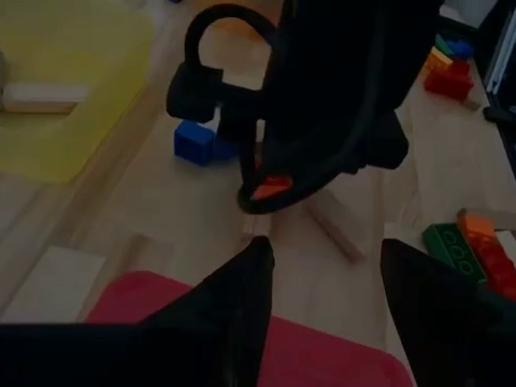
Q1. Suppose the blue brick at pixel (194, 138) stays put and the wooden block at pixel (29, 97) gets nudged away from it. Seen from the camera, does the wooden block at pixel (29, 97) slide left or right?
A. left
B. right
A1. A

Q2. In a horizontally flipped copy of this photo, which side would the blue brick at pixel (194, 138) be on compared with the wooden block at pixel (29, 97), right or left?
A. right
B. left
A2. B

